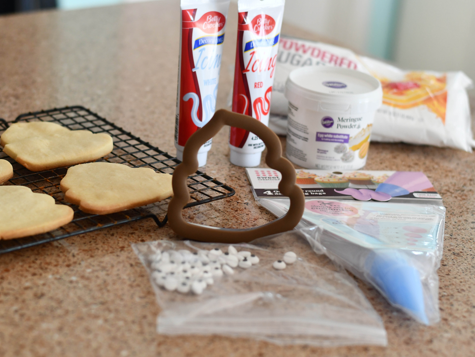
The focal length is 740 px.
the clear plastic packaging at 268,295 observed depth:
0.458 m
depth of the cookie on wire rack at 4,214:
0.497 m
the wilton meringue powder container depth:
0.612 m
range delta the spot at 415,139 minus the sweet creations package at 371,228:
0.188 m
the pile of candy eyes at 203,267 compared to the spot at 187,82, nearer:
the pile of candy eyes at 203,267
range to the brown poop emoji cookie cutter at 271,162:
0.496 m
